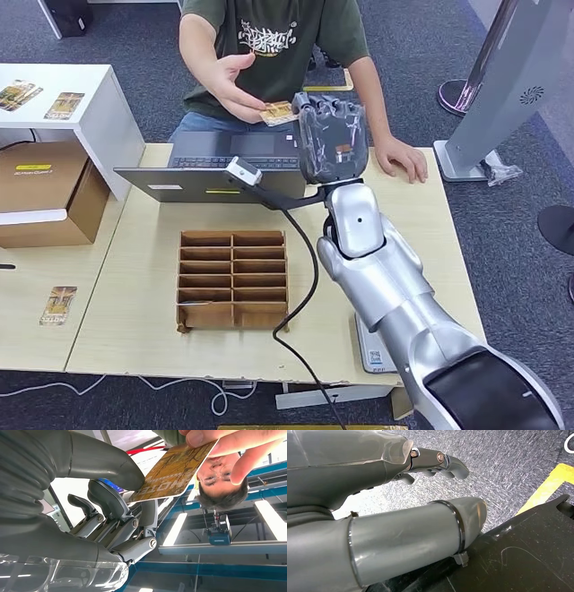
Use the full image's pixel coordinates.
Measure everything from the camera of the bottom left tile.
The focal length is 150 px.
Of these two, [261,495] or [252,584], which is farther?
[261,495]

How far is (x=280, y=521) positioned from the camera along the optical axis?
2.12 meters

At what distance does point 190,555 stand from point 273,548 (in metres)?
1.06

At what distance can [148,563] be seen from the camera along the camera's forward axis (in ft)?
7.50

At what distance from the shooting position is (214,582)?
1.91 m

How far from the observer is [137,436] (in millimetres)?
4681

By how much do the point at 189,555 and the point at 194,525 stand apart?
3.237 ft

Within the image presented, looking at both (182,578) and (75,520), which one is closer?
(182,578)

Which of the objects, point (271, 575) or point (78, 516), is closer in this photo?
point (271, 575)

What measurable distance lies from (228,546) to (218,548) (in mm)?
130

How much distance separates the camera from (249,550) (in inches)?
76.09

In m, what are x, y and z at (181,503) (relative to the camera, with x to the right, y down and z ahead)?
(1.104, -0.267, 4.176)

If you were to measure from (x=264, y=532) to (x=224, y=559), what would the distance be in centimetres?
92.5

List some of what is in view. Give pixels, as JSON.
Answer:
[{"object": "gold card", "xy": [172, 472]}]

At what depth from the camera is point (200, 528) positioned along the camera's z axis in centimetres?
310.2

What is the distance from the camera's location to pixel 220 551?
2081 millimetres

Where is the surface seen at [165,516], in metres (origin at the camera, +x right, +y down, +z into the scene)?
(0.553, 0.096, 3.622)

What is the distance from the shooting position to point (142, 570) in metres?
2.37
